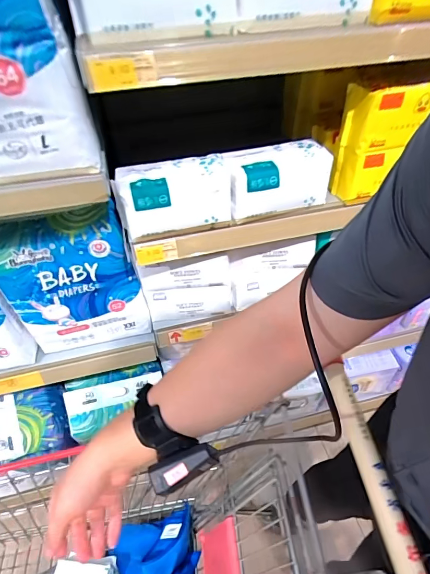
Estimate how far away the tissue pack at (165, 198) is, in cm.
70.0
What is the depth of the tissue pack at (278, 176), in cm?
73.7
